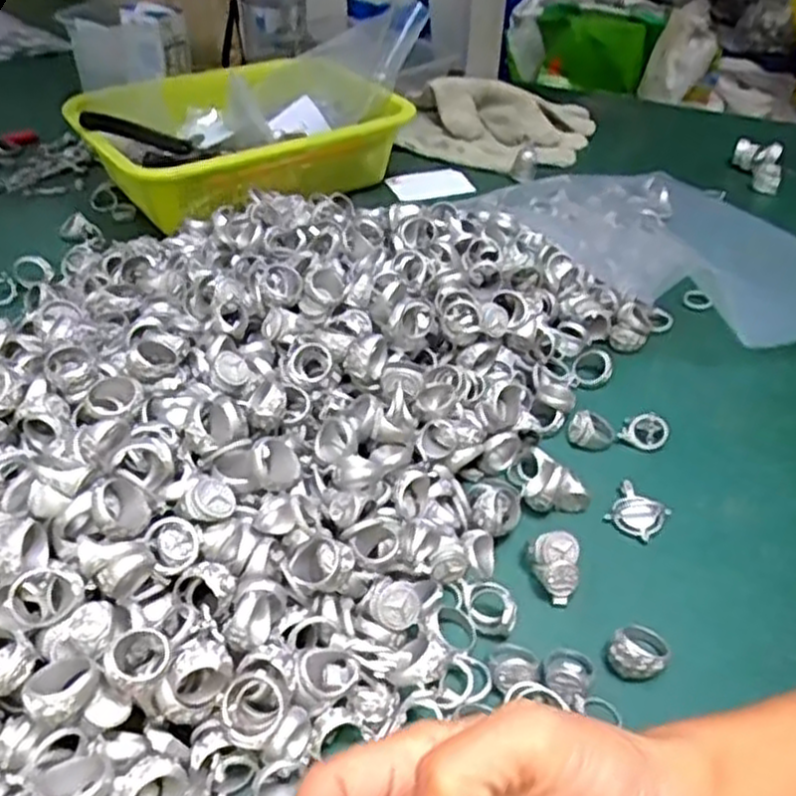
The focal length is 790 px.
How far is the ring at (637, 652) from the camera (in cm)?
35.1
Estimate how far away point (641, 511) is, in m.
0.418
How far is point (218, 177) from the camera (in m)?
0.678
